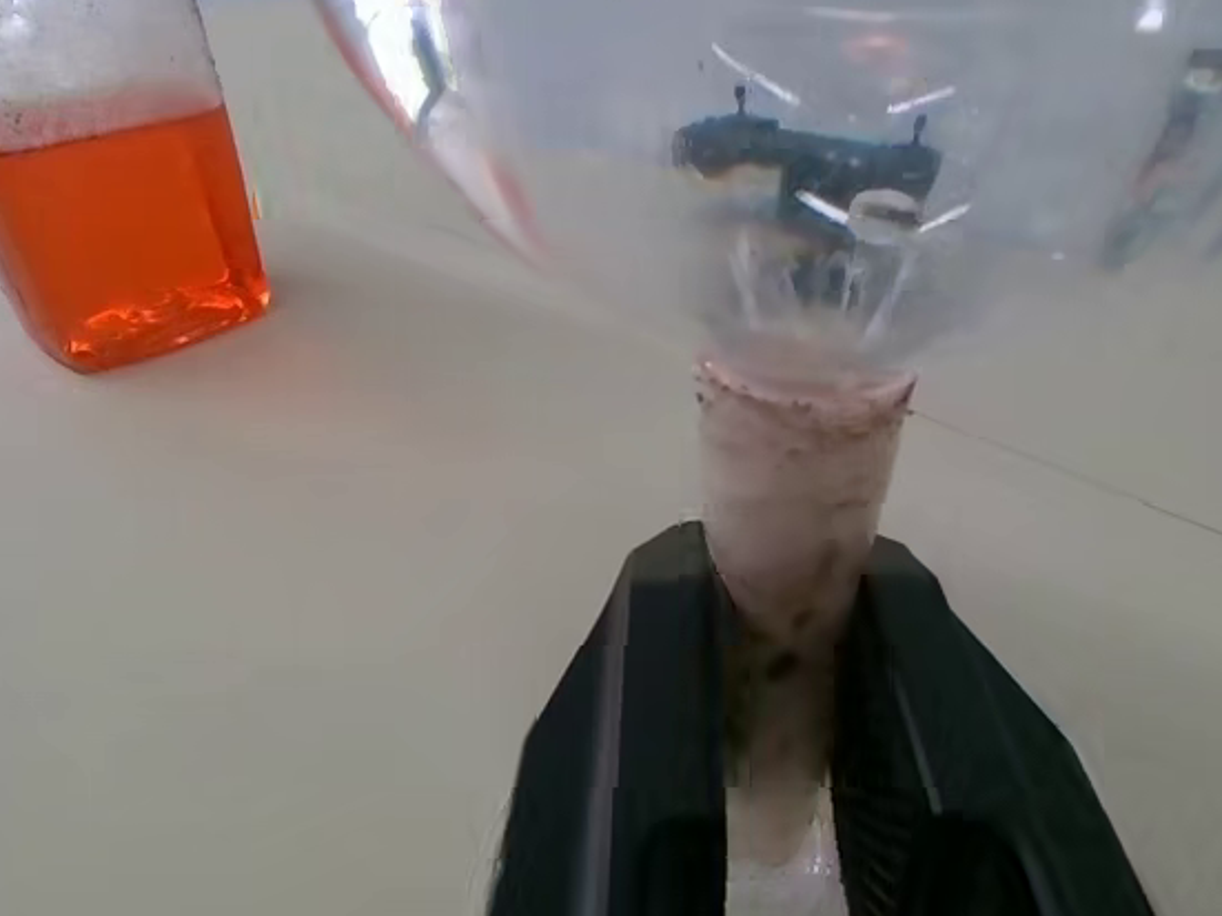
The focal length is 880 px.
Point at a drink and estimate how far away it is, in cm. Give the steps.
Location: (118, 233)
Endpoints: (93, 135), (144, 357)
Apparent size = √((144 − 93)² + (357 − 135)²) = 228 px
True size ≈ 5.4 cm
Depth = focal length × true size ÷ apparent size = 880 × 5.4 ÷ 228 = 20.8 cm
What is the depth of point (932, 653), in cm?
6.8
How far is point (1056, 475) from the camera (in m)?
0.191
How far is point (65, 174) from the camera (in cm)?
19.1
